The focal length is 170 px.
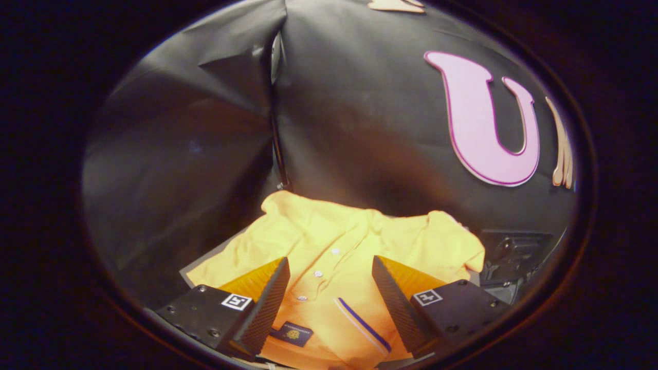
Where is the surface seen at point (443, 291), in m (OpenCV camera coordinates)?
(0.064, 0.066, 0.065)

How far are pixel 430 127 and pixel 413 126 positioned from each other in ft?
0.126

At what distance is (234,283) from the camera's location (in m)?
0.087

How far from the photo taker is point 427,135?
0.294 metres

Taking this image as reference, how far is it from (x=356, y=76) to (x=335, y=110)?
0.109m

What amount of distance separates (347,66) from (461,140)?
317 millimetres

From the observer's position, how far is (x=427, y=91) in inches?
9.74

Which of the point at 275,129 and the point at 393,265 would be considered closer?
the point at 393,265

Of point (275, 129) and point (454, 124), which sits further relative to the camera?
point (275, 129)

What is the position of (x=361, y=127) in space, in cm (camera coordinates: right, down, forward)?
(6.2, -16.5, 35.1)

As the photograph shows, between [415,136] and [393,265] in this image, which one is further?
[415,136]

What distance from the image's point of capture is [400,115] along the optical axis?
0.993ft

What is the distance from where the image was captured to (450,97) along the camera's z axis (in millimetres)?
229

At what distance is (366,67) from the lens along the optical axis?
0.271 metres

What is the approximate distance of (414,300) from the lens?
2.60 inches

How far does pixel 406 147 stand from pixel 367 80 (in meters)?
0.194

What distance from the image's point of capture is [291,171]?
19.53 inches
